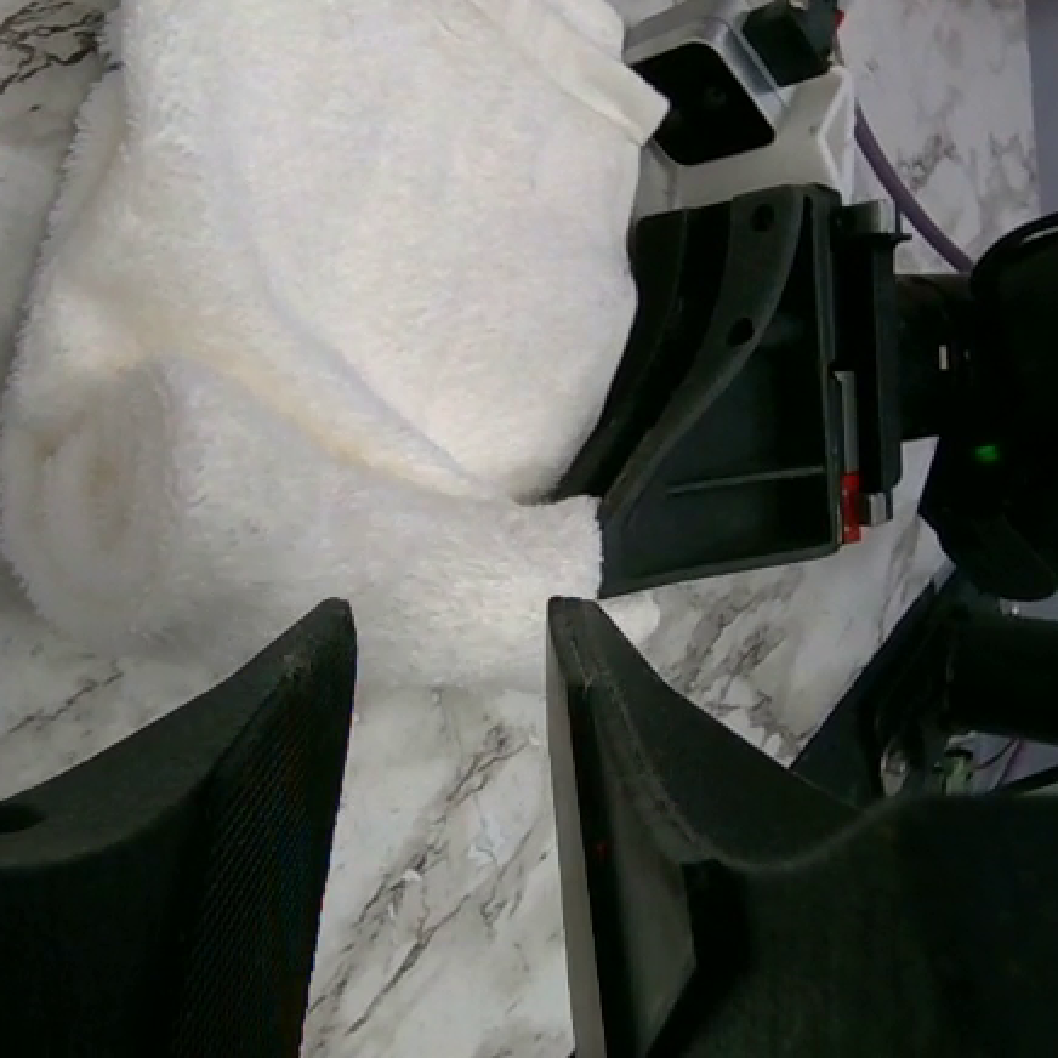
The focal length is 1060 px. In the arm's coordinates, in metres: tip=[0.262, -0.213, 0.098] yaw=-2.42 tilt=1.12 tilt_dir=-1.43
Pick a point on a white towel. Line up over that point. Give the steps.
White towel: at (328, 319)
Going straight down, the gripper lands at: (250, 592)
Error right in the picture ~ 0.036 m
Error up in the picture ~ 0.052 m
Picture right, in the arm's axes = (cos(yaw), sin(yaw)) = (cos(-2.42), sin(-2.42)) = (-0.751, -0.661)
Picture up, in the arm's axes = (-sin(yaw), cos(yaw)) = (0.661, -0.751)
Move = error right * picture right + error up * picture up = 0.036 * (-0.751, -0.661) + 0.052 * (0.661, -0.751) = (0.007, -0.063) m
Target = tip + move = (0.262, -0.213) + (0.007, -0.063) = (0.269, -0.276) m
Distance to move = sqrt(0.007**2 + (-0.063)**2) = 0.063 m
Already lined up (within 0.02 m)? 0.063 >= 0.02, so no
